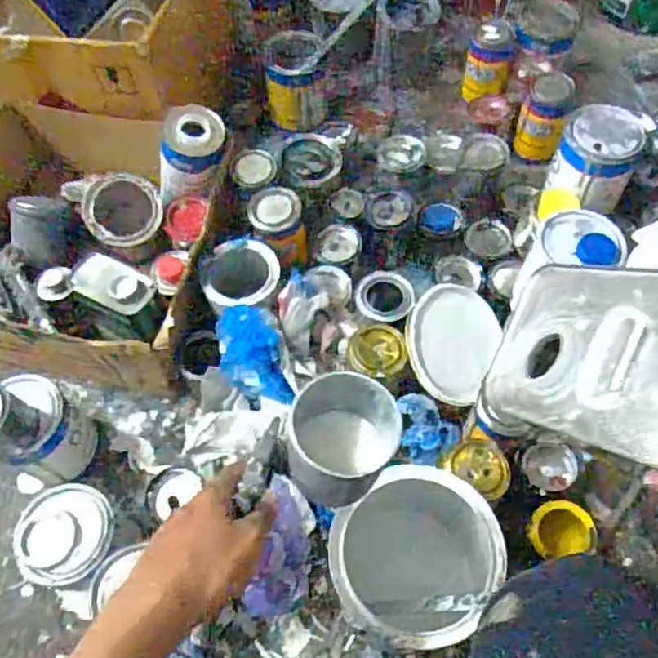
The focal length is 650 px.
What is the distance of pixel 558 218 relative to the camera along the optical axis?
2.571ft

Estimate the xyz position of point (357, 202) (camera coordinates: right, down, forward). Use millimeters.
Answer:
(42, -190, 971)

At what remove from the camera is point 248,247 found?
87.9 centimetres

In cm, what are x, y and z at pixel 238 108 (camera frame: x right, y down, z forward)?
(-14.6, -35.8, 105.2)

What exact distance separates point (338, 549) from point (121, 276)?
16.24 inches

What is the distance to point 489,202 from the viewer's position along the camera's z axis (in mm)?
921

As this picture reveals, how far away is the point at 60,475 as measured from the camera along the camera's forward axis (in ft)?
2.800

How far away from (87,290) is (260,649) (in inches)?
18.51

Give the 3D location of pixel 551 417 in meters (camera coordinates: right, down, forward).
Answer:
(0.132, 0.053, 0.386)

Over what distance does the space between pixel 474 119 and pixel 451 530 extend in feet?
2.149

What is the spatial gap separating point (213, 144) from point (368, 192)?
0.232 meters

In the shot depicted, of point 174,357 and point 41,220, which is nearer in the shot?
point 174,357

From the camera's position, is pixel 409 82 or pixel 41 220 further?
pixel 409 82

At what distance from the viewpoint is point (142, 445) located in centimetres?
87.3

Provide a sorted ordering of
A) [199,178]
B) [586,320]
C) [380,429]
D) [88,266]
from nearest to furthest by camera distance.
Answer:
1. [586,320]
2. [380,429]
3. [88,266]
4. [199,178]

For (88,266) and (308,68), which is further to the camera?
(308,68)

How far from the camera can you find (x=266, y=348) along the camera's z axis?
76.5 centimetres

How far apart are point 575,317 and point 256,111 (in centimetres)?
80.2

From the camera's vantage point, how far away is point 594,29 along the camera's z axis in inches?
45.05

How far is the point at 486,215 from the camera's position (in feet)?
3.036

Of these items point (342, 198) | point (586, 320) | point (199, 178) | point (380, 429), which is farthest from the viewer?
point (342, 198)

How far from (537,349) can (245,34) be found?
82.5cm

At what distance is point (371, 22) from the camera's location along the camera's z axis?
1055 millimetres
